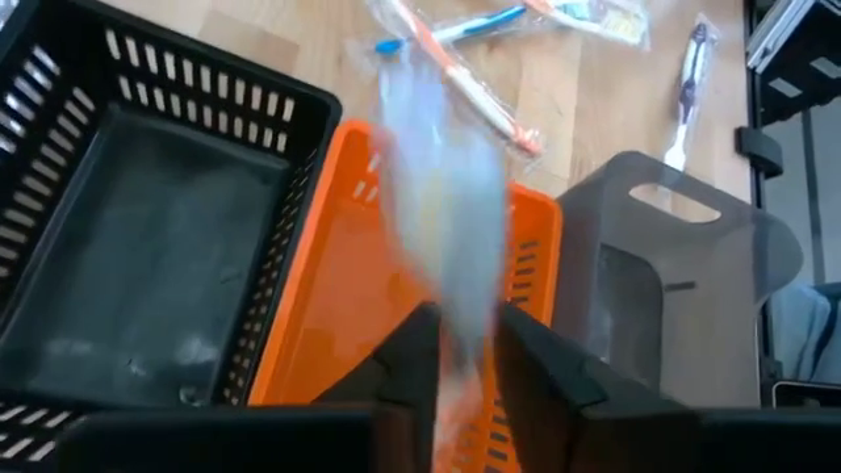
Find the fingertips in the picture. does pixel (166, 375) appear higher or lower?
Lower
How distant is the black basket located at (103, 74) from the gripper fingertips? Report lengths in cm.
18.1 centimetres
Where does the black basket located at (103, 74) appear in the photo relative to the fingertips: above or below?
Above
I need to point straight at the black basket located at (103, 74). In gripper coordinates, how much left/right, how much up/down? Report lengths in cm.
14.4 centimetres left; 6.1 centimetres up
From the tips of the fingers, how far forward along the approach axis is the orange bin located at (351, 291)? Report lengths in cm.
9.7 centimetres
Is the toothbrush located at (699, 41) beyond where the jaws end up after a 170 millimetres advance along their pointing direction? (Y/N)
Y
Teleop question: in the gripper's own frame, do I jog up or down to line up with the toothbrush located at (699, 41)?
Up
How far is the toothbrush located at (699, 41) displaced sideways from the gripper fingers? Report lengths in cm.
22.8 centimetres right
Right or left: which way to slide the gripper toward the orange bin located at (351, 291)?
Left
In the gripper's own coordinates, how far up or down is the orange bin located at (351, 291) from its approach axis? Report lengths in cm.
4.2 centimetres down
